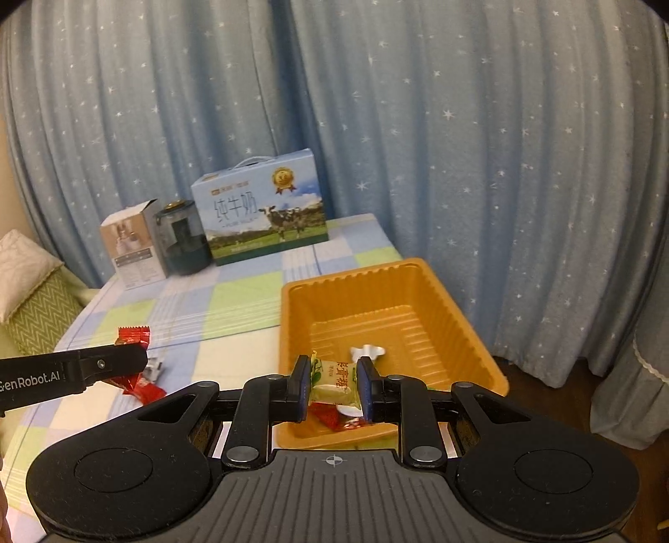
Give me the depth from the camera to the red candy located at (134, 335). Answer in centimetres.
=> about 17.3 cm
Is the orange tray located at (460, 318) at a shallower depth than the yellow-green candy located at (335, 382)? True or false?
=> false
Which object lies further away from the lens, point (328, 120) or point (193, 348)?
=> point (328, 120)
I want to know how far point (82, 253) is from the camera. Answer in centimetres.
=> about 116.7 cm
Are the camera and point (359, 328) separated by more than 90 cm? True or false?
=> false
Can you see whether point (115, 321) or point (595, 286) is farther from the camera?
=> point (595, 286)
